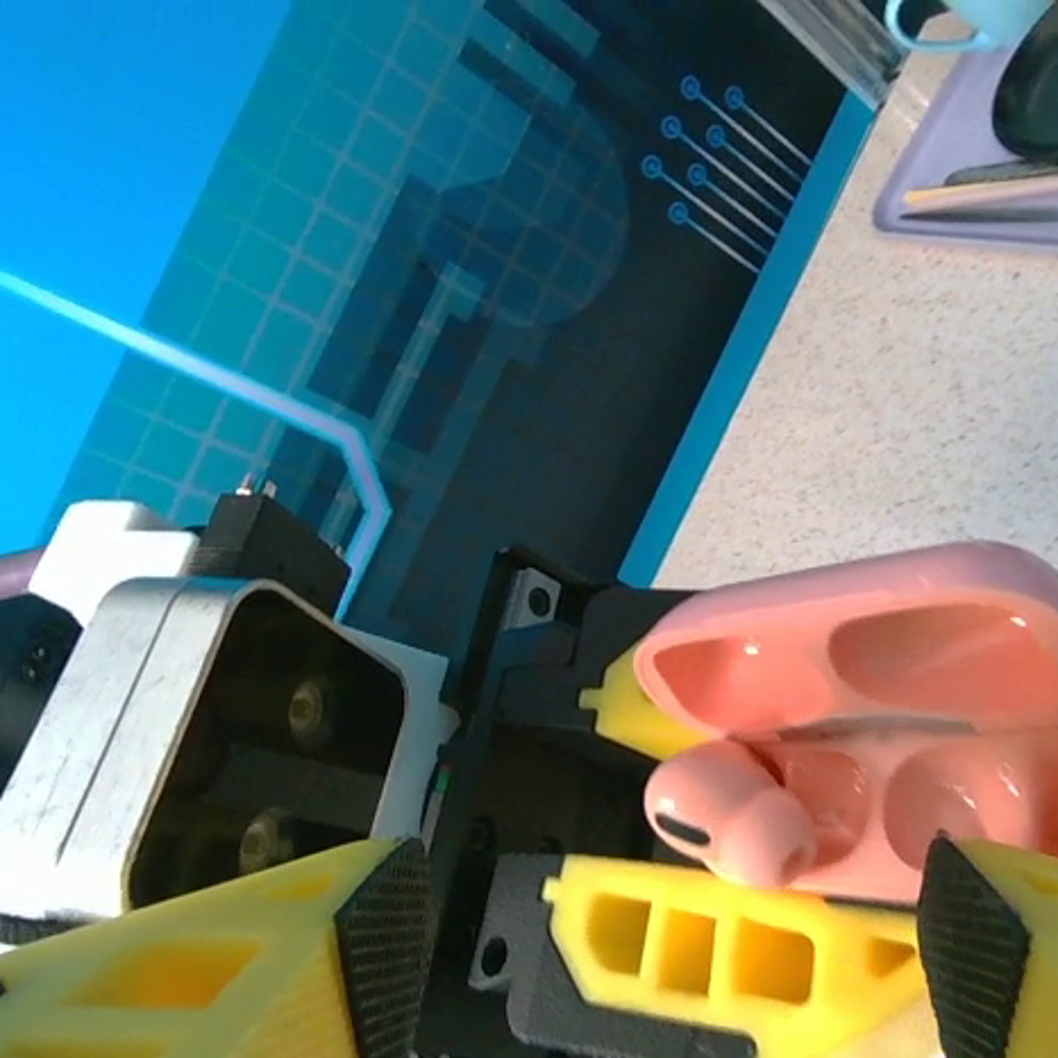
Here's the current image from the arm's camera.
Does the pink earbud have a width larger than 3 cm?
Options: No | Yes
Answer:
No
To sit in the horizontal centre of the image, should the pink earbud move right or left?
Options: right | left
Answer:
left
